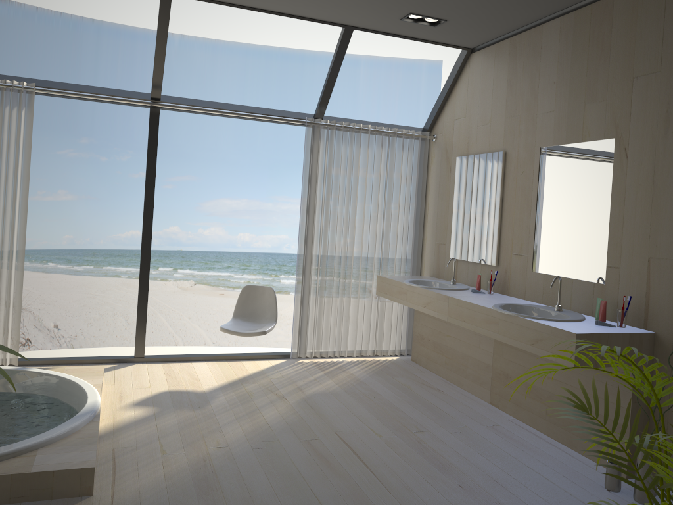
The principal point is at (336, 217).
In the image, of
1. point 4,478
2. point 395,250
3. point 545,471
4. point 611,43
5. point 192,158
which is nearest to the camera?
point 4,478

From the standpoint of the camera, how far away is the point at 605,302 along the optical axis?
3.24 m

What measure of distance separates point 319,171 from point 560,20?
2.22m

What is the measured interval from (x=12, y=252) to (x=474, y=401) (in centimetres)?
352

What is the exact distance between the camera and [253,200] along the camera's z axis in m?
15.1

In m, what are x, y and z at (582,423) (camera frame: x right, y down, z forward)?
(1.42, 1.19, 3.36)

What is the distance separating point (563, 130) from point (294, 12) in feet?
6.86

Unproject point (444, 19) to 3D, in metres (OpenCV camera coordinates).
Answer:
(0.79, -1.44, 4.23)

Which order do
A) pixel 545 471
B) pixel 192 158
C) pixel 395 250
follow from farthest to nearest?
1. pixel 192 158
2. pixel 395 250
3. pixel 545 471

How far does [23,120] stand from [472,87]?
351cm

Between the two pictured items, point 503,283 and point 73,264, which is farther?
point 73,264

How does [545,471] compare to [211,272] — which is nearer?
[545,471]

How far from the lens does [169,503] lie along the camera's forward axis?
2.51 metres

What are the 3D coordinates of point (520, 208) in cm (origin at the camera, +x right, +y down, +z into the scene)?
(133, -7, 420)

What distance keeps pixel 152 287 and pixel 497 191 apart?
11824 mm

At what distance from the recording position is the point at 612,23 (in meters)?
3.50

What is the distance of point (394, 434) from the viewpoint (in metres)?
3.48

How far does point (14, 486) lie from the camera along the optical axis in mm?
2427

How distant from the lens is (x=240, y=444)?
3189 millimetres

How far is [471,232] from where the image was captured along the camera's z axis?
4.72m

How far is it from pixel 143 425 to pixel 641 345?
2794 millimetres

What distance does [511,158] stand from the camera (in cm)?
433

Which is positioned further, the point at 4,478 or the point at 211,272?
the point at 211,272
